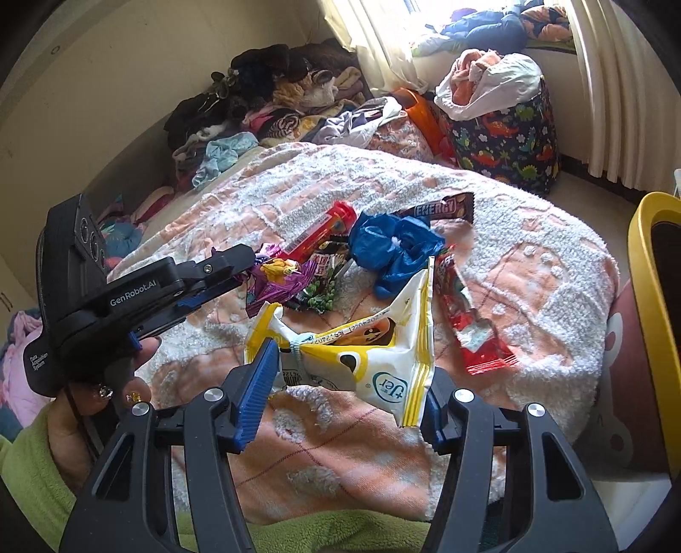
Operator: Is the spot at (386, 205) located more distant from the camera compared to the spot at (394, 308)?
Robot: Yes.
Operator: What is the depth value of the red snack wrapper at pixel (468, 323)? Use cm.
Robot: 13.7
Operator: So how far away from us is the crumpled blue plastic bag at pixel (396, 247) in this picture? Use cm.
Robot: 19.3
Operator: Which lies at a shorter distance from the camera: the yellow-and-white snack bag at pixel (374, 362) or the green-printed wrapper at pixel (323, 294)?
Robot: yellow-and-white snack bag
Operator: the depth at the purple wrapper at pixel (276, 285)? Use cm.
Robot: 17.7
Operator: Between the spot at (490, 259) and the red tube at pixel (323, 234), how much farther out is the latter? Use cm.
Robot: 6.3
